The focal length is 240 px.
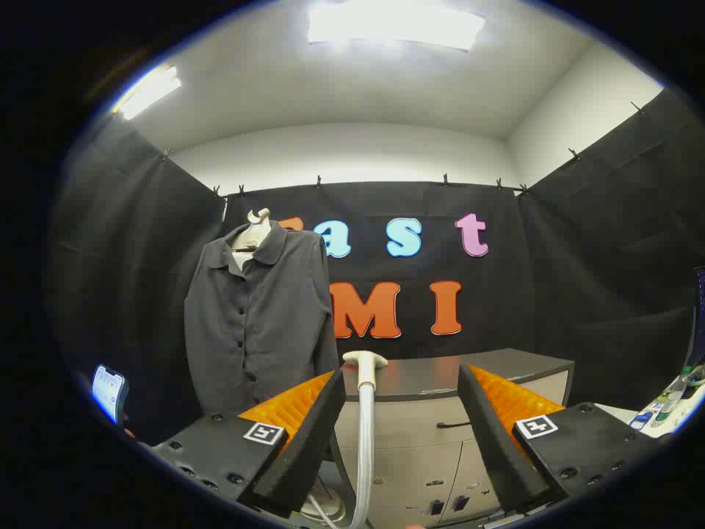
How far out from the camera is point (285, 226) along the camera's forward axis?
57.81 inches

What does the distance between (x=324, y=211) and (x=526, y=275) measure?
1.341 metres

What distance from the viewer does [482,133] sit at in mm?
2282

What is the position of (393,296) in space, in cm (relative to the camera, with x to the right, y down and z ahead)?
(22.1, 19.8, 127.4)

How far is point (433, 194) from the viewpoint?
1434 millimetres

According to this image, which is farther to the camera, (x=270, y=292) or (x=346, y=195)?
(x=346, y=195)

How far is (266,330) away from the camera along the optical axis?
0.587 meters

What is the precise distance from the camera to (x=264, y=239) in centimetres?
65.7

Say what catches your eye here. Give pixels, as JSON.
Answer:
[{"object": "flat black block", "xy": [217, 452]}, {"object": "square white tag", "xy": [264, 433]}]

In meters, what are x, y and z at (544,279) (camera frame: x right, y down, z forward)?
(1.137, 0.094, 1.105)

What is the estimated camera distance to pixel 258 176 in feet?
7.644

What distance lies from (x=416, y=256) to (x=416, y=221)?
0.248 metres

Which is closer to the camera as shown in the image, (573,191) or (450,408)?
(450,408)

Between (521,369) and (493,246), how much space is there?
1.063 meters

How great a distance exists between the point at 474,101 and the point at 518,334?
8.975 ft

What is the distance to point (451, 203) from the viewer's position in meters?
1.395

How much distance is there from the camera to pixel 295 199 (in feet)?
5.053

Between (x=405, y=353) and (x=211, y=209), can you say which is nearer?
(x=405, y=353)
